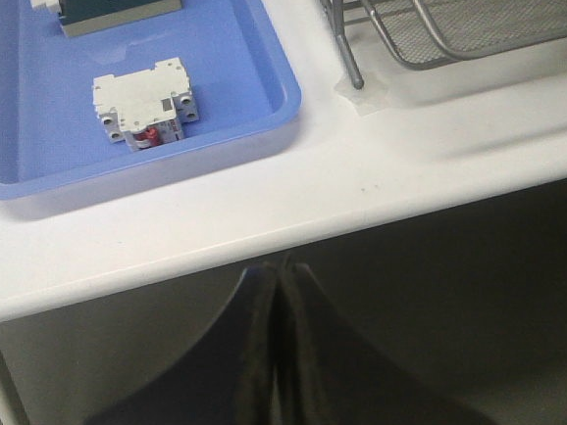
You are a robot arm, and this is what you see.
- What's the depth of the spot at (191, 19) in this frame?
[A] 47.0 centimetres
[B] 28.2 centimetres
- [A]
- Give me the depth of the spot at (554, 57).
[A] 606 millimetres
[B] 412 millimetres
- [B]
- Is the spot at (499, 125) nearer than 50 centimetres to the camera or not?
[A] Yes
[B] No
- [A]
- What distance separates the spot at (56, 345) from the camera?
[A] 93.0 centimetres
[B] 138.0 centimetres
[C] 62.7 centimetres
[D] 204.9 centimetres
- [A]
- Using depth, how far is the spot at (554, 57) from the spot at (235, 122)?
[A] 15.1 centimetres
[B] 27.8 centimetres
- [B]
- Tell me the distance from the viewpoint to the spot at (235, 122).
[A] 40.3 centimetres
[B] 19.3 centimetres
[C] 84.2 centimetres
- [A]
